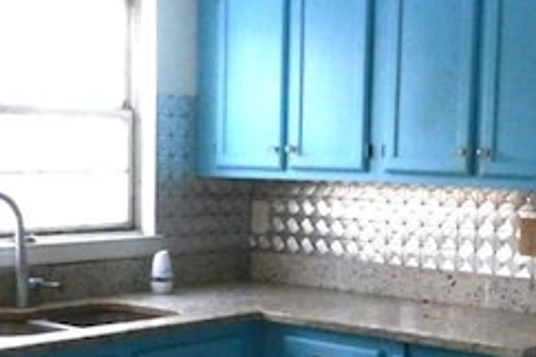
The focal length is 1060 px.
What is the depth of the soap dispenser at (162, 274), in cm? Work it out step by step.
Opposite edges: (162, 249), (162, 294)
Physical size ≈ 17.2 cm
Apparent size = 294 - 249 = 45 px
Depth = focal length × physical size / apparent size = 1060 × 17.2 / 45 = 405.2 cm
